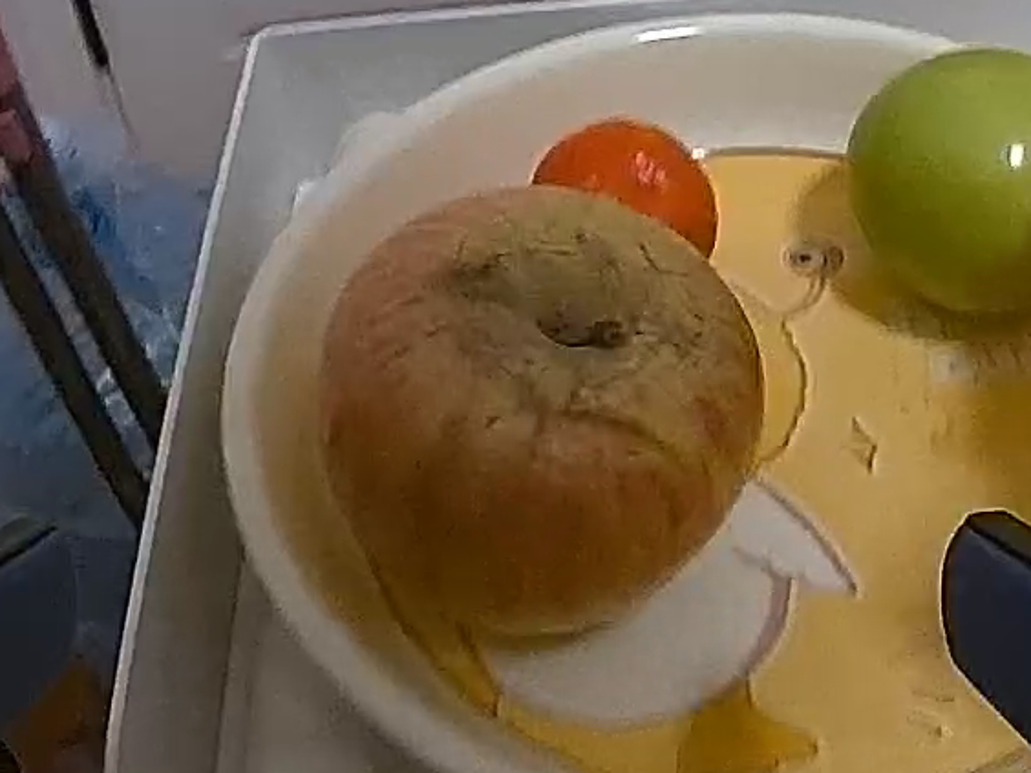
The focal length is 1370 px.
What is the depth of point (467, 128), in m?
0.297
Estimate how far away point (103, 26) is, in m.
1.342
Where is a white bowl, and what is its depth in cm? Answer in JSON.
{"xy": [713, 81], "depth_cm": 31.2}
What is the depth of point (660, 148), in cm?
27.4
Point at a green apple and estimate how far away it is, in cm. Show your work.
Pixel: (978, 163)
Opposite edges: (982, 50), (982, 315)
Size in pixels = 315 - 50 = 265 px
Physical size: about 5.2 cm
Depth = focal length * physical size / size in pixels = 1370 * 5.2 / 265 = 26.9 cm
